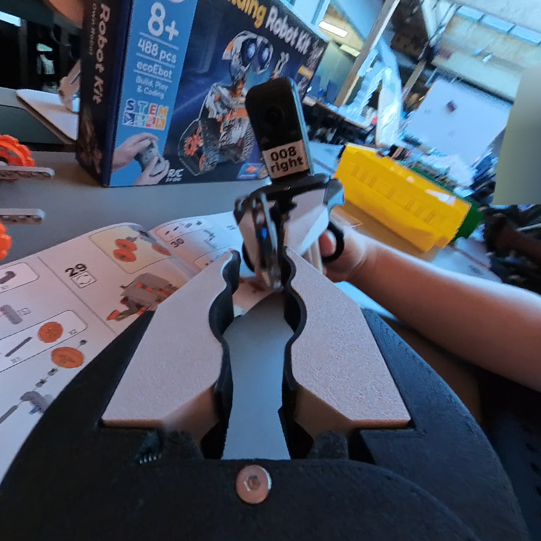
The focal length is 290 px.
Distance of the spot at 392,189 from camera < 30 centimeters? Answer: Nope
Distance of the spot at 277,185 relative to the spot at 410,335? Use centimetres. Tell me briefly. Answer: Somewhere around 22.6 centimeters.
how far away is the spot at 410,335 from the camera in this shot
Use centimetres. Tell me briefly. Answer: The camera is 33.9 centimeters from the spot at 410,335.
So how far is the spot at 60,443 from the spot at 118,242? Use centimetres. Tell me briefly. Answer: approx 19.4 centimeters
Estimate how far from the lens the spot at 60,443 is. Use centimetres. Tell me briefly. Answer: 5.8 centimeters, roughly.
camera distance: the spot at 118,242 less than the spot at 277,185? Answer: Yep
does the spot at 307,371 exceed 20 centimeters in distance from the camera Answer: Nope
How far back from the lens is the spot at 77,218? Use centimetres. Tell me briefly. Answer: The spot at 77,218 sits about 25.2 centimeters away.
